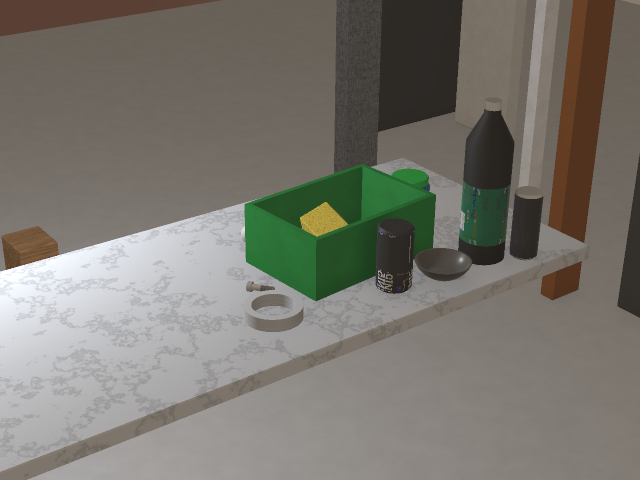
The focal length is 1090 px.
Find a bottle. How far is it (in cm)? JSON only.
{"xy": [486, 187], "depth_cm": 198.0}
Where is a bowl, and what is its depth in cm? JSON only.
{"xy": [443, 263], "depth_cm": 204.0}
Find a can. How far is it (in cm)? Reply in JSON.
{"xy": [526, 222], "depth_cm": 203.0}
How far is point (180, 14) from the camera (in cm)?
657.0
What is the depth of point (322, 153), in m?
4.561
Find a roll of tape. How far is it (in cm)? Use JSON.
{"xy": [273, 321], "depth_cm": 181.7}
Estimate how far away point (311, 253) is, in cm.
188.9
